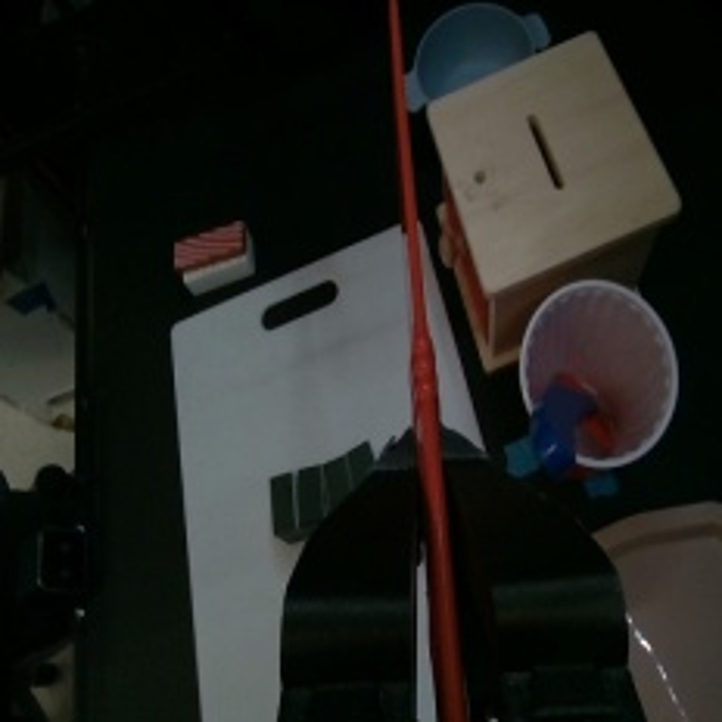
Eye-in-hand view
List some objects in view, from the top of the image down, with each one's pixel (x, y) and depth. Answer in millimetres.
- blue plastic object: [471, 42]; 541 mm
- wooden box: [555, 178]; 385 mm
- red and white block: [225, 253]; 503 mm
- blue plastic object: [35, 297]; 1072 mm
- white plastic cup: [602, 334]; 367 mm
- blue plastic object: [564, 406]; 316 mm

